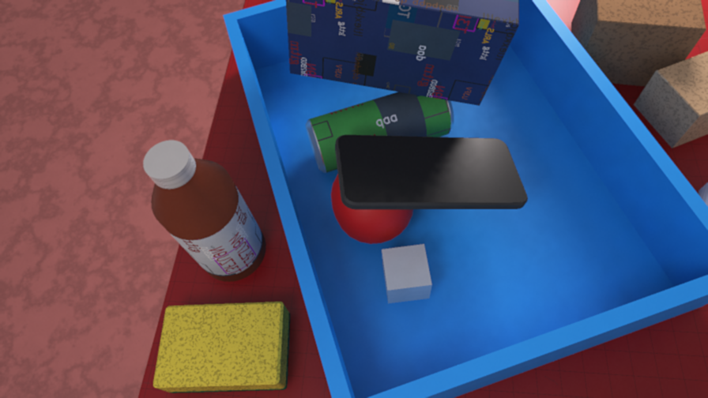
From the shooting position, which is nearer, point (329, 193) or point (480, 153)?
point (480, 153)

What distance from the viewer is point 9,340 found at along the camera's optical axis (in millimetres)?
1402

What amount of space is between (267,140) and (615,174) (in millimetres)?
306

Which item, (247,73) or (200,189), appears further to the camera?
(247,73)

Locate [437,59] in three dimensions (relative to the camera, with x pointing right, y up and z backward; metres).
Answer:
(0.069, 0.115, -0.407)

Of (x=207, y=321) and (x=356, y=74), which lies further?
(x=356, y=74)

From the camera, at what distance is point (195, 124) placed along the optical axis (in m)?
1.729

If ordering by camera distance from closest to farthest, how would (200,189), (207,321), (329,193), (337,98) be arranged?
1. (200,189)
2. (207,321)
3. (329,193)
4. (337,98)

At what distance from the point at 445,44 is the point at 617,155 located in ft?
0.587

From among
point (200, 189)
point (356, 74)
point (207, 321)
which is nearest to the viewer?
point (200, 189)

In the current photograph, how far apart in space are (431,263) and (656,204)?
18.6 centimetres

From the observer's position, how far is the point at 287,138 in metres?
0.508

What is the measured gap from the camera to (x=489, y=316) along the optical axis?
0.406 metres

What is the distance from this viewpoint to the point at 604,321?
0.328m

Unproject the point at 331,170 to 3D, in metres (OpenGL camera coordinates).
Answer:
(-0.021, 0.027, -0.468)

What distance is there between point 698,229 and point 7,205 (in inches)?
73.97

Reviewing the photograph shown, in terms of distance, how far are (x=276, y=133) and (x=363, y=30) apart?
163 mm

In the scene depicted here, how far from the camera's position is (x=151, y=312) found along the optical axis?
1.411 m

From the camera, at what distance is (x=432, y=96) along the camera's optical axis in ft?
1.471

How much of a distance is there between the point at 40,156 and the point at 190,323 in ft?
5.408

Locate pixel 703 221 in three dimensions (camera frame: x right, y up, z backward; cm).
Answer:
(25.2, -1.6, -35.6)

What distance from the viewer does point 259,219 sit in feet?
1.537

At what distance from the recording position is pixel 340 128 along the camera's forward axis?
44.5 cm
